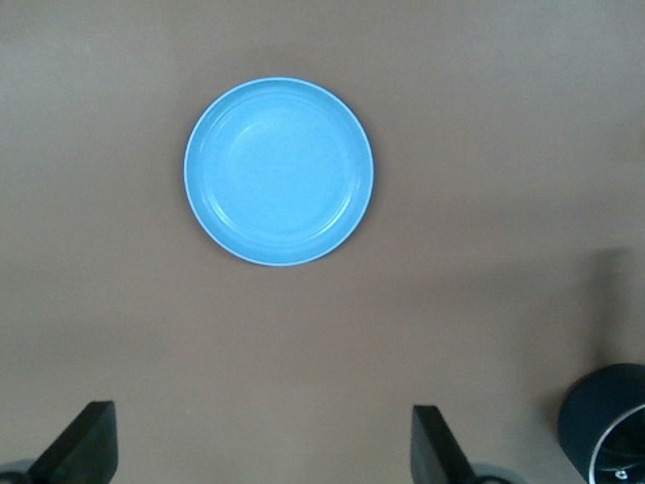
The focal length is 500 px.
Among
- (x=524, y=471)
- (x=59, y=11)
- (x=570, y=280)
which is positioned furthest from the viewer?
(x=524, y=471)

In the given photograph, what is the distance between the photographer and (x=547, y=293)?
60.0cm

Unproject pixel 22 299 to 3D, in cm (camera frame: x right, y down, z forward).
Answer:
(-35.1, 6.7, 57.1)

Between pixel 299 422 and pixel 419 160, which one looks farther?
pixel 299 422

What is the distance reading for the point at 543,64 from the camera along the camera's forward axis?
1.756 feet

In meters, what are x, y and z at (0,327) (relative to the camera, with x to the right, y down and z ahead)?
(-0.383, 0.102, 0.578)

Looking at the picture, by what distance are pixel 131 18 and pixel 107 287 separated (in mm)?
296

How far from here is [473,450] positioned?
64.9 cm

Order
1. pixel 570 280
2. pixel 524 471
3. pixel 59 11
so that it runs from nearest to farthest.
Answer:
1. pixel 59 11
2. pixel 570 280
3. pixel 524 471

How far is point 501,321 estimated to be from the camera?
60.6 cm

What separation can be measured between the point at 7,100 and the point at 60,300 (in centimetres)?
22.9

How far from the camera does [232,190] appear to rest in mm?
546

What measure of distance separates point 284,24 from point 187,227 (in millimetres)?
242

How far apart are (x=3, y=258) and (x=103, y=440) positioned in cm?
51.9

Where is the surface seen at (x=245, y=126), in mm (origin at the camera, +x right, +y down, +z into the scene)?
(-82, -123, 531)

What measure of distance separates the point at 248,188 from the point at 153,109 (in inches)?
5.16

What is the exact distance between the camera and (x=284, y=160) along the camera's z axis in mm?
542

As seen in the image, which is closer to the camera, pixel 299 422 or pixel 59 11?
pixel 59 11

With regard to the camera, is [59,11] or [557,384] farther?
[557,384]

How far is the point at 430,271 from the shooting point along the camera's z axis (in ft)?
1.925

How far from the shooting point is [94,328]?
585mm

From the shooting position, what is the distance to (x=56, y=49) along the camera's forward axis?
50.6 centimetres

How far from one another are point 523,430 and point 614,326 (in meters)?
0.170
